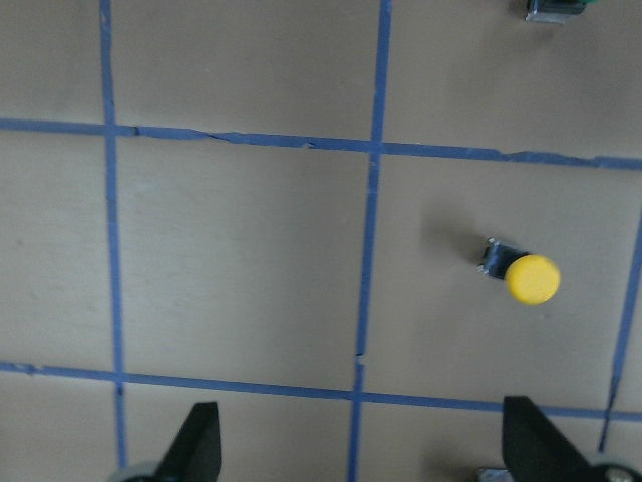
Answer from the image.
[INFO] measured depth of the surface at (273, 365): 0.461 metres
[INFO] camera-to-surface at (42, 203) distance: 0.440 metres
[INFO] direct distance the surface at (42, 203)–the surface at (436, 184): 0.368 metres
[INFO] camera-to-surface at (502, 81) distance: 0.391 metres
